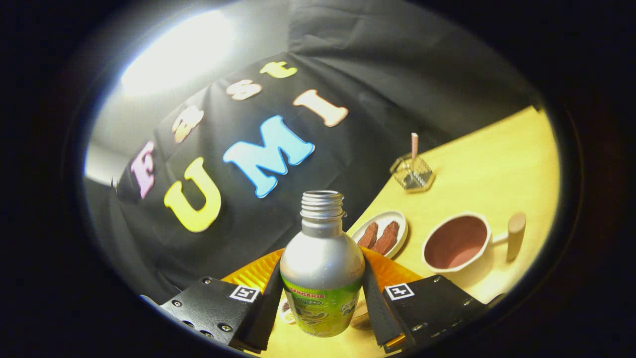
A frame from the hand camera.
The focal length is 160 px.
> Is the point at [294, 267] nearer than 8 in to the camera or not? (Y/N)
Y
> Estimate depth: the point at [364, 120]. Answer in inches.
Its depth is about 32.6 in.
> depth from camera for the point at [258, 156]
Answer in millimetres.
Looks like 663 mm.
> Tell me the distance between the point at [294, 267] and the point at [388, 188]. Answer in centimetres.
Best guess: 64.7 cm.
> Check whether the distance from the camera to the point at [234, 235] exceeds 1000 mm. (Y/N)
N
